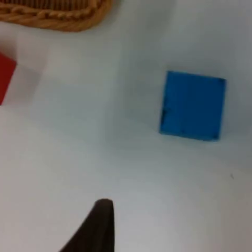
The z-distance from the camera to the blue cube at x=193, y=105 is 26 centimeters.
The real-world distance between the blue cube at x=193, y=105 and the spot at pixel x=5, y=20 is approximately 17 centimeters.
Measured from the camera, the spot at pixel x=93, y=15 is 26 centimeters away.
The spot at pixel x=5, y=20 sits 27 centimeters from the camera.
